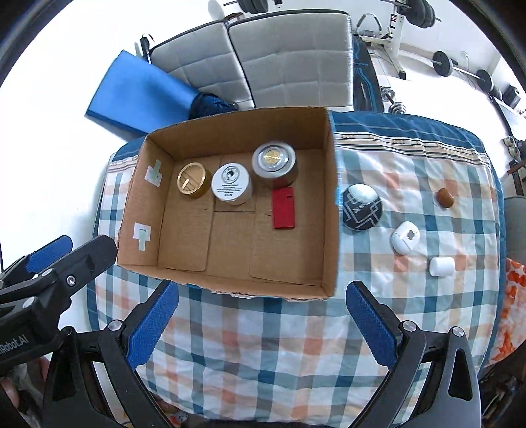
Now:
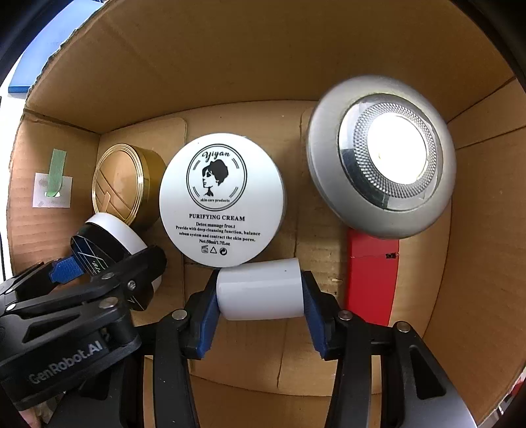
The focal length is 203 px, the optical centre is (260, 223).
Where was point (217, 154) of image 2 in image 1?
[231, 168]
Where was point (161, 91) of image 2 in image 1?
[212, 147]
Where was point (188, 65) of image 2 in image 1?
[222, 141]
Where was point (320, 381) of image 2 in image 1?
[265, 264]
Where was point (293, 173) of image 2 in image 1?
[252, 175]
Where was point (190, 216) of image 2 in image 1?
[222, 185]
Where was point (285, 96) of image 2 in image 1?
[252, 151]
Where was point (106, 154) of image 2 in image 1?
[187, 165]
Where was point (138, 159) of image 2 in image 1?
[203, 168]
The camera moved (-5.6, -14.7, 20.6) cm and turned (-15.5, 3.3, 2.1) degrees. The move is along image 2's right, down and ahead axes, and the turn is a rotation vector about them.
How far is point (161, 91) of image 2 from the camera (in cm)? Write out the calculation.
Same point in image 1: (212, 147)
Lens distortion: too large to triangulate
Estimated depth ≈ 9.4 cm
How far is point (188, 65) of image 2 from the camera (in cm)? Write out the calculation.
Same point in image 1: (222, 141)
Lens distortion: too large to triangulate
Estimated depth ≈ 7.4 cm
